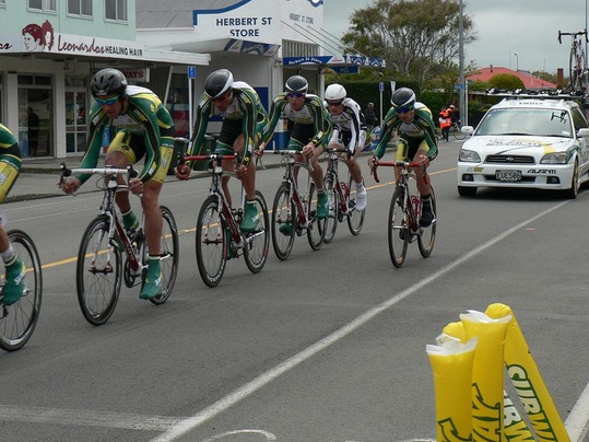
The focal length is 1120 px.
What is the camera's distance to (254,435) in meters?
5.57

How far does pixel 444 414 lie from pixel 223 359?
4.22 meters

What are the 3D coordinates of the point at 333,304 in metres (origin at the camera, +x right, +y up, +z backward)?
(0.33, -0.70, -9.39)

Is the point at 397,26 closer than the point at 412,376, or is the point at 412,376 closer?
the point at 412,376

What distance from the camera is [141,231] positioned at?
29.6ft

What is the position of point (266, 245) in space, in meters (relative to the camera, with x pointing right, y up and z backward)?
(-0.29, -0.25, -11.33)

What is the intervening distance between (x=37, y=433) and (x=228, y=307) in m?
3.69

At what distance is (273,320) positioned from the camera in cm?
869

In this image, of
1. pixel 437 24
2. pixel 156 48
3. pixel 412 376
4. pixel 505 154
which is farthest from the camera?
pixel 437 24

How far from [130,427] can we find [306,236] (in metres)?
8.47

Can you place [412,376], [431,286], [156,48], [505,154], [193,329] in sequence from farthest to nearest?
[156,48], [505,154], [431,286], [193,329], [412,376]

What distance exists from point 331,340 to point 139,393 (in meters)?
1.87

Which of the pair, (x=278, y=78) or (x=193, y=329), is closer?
(x=193, y=329)

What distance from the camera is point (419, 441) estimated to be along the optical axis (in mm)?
5447

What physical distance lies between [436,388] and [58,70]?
34.8m

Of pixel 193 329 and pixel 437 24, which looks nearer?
pixel 193 329

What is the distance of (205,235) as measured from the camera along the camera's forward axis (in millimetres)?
10220

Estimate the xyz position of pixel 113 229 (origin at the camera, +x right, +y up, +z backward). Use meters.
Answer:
(-1.37, -0.06, -8.46)

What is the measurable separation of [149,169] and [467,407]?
5.71 metres

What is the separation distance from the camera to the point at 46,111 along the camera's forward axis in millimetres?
36715

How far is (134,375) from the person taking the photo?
6879 millimetres

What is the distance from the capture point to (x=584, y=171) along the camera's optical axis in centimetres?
2131

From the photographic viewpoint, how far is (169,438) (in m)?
5.51
